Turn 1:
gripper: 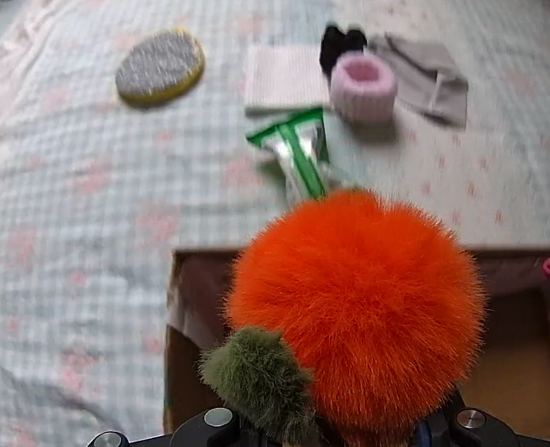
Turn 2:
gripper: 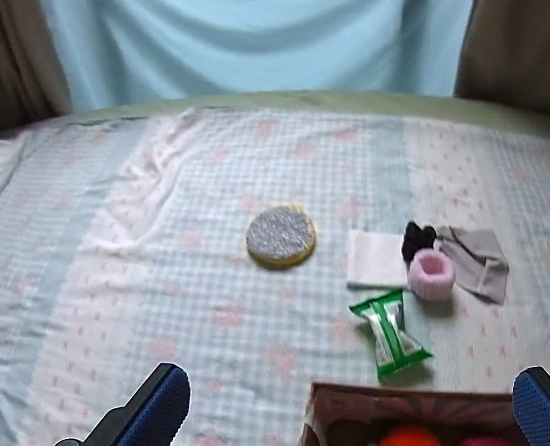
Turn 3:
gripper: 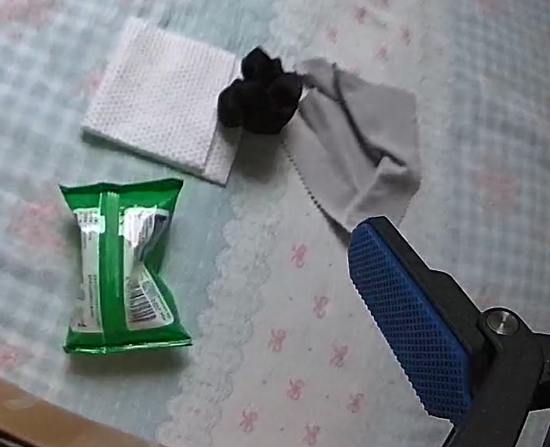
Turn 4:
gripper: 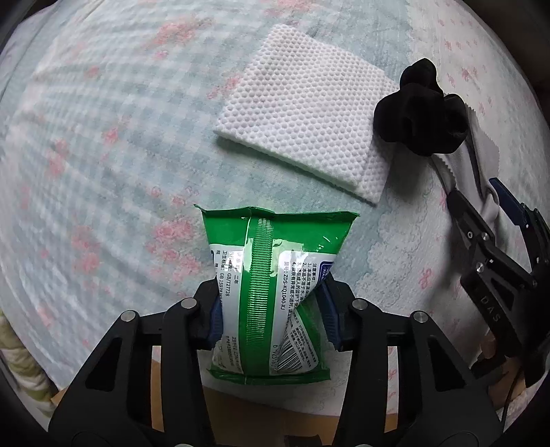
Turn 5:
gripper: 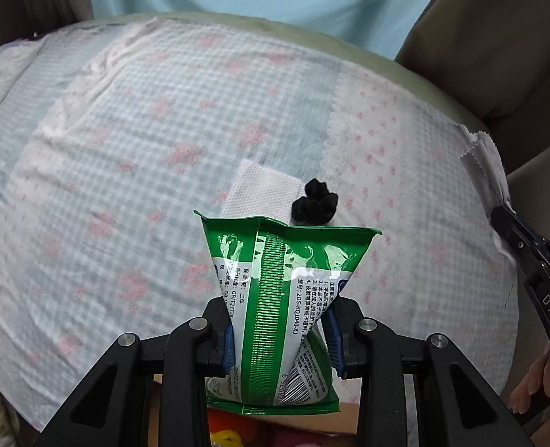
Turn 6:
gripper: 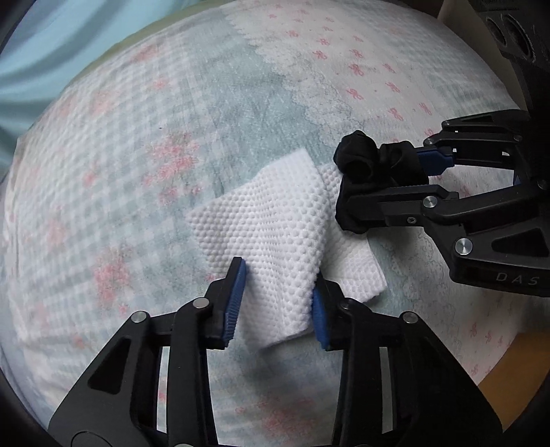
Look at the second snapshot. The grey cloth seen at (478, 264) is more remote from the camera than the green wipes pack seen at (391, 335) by 86 mm.
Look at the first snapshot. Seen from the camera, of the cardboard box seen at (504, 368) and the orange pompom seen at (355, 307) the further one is the cardboard box.
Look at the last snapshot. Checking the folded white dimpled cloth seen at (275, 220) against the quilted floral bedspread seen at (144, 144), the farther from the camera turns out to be the quilted floral bedspread.
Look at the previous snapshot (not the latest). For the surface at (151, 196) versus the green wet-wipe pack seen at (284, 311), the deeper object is the surface at (151, 196).
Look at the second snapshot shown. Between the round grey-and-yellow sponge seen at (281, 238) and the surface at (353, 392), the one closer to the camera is the surface at (353, 392).
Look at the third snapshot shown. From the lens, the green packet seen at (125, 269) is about 262 mm away.
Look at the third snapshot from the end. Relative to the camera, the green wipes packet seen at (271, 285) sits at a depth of 82 mm.
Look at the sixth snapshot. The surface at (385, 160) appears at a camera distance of 88 mm.
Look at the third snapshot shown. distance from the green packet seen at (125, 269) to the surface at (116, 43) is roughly 168 mm
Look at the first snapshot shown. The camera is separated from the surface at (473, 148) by 345 mm.
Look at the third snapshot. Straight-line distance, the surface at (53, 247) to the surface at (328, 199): 189 mm.
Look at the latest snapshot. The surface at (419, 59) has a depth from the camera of 171 mm.
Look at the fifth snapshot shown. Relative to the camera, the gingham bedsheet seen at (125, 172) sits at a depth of 301 mm.
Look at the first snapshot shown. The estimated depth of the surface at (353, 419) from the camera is 72 mm.
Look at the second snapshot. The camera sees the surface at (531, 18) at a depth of 620 mm.
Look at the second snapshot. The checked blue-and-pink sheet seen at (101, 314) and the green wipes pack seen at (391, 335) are 425 mm apart.
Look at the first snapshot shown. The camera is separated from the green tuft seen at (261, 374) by 73 mm.
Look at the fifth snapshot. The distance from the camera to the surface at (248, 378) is 83 mm.
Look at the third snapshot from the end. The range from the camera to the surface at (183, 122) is 114 mm.
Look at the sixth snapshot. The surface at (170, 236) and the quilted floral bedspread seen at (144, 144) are 82 mm apart.
